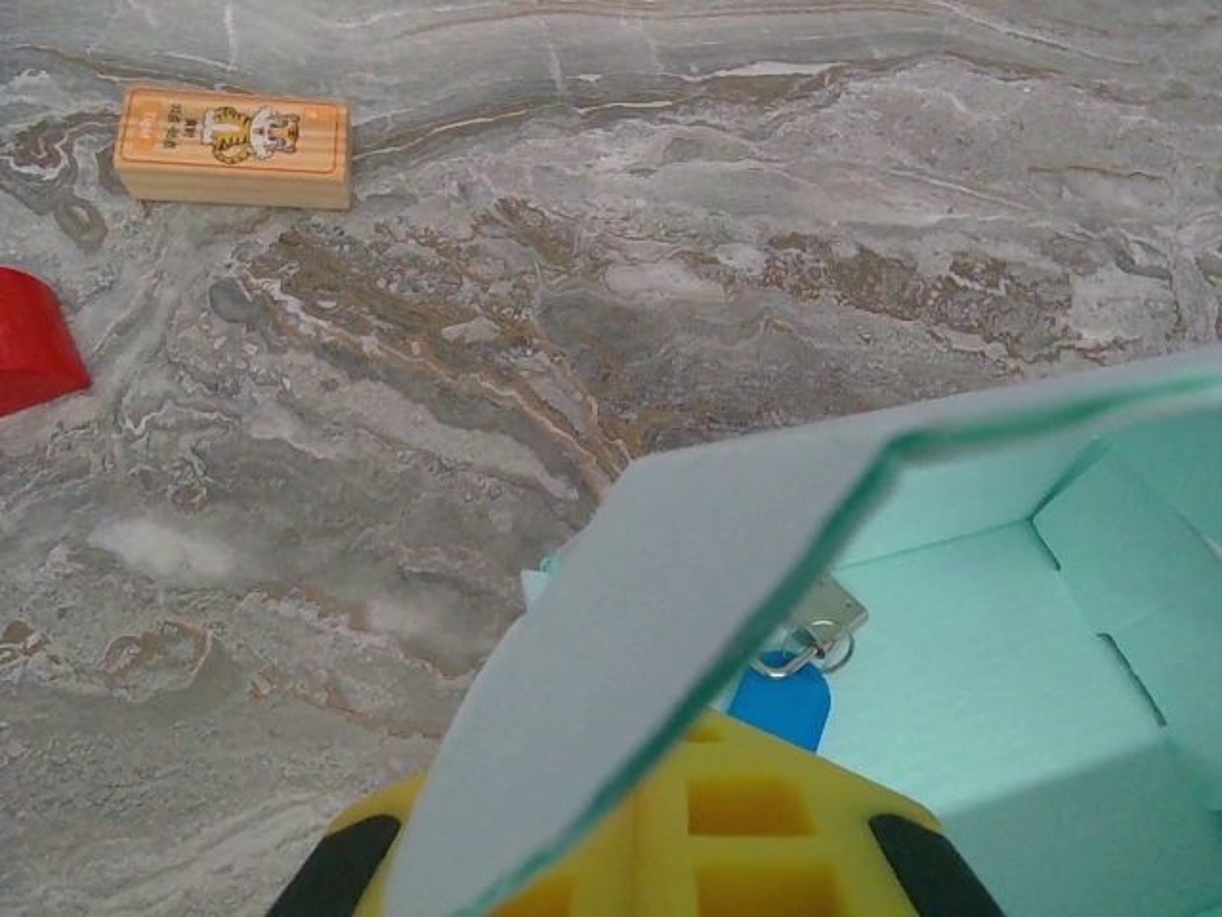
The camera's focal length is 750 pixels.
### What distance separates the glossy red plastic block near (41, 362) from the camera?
Around 179mm.

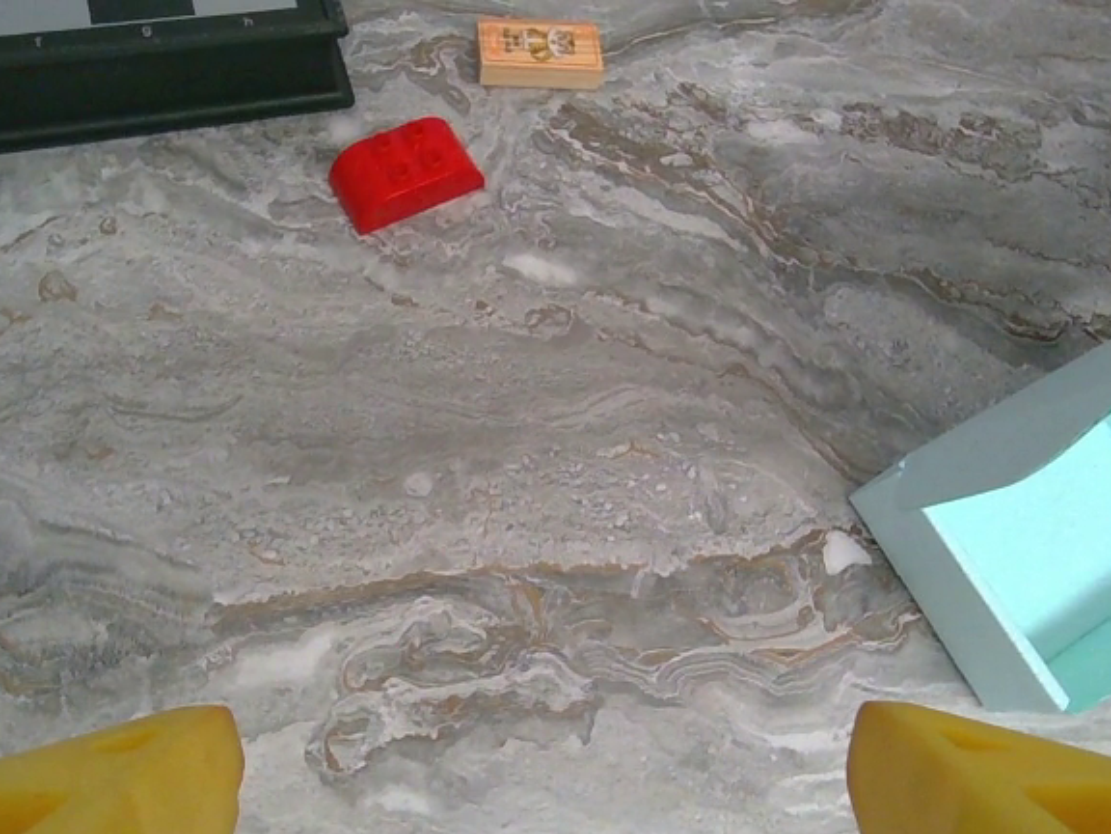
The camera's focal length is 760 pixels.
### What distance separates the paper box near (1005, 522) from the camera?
Around 333mm.

